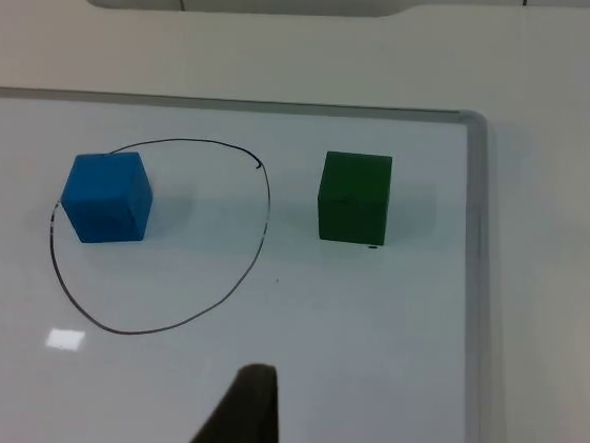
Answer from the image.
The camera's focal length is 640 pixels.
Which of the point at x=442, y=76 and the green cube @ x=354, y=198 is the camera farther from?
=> point at x=442, y=76
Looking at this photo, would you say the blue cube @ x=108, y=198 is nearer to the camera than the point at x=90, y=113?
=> yes
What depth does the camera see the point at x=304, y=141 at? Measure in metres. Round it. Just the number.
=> 0.58
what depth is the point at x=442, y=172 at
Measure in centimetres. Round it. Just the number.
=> 53
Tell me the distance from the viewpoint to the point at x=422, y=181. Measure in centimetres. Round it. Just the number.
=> 53
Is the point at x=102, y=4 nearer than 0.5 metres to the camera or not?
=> no
